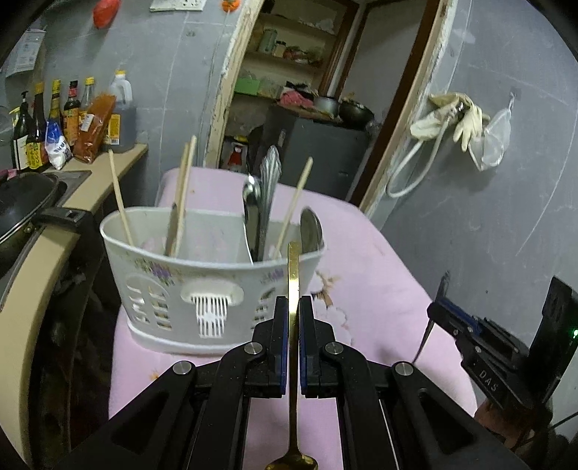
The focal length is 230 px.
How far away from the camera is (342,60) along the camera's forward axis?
58.64 inches

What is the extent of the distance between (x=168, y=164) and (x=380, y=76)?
1.326 metres

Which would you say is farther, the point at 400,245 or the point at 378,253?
the point at 400,245

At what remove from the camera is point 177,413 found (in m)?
0.044

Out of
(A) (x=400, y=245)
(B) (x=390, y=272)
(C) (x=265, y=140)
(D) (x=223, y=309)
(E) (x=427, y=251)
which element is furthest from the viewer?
(C) (x=265, y=140)

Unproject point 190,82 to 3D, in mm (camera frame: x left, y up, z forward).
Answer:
(297, 467, 535)

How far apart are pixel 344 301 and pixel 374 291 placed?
0.223 ft

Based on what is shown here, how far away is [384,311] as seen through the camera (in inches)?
12.72

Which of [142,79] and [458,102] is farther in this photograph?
[458,102]

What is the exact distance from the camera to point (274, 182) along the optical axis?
0.205 metres

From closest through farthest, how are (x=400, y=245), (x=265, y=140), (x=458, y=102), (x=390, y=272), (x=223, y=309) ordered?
(x=223, y=309) → (x=390, y=272) → (x=458, y=102) → (x=400, y=245) → (x=265, y=140)

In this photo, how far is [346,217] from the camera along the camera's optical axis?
1.743ft

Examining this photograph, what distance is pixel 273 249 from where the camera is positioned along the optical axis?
0.225m

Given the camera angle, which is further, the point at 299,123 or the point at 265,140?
the point at 265,140

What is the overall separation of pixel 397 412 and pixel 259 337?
61 mm

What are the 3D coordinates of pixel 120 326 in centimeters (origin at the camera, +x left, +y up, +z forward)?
(18.9, -10.0, 18.9)

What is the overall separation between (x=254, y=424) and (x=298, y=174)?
1195 mm

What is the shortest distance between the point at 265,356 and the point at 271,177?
0.522ft

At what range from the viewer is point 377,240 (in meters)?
0.487

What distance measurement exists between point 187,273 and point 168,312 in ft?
0.169

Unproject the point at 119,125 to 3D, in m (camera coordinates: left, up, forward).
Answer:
(0.477, 0.315, 0.458)

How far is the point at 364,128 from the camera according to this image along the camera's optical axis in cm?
120.2

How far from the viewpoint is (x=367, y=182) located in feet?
3.352
